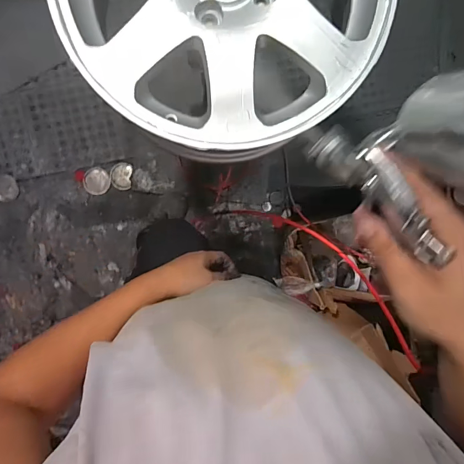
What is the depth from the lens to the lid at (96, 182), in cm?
138.1
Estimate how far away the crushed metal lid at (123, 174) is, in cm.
139.7
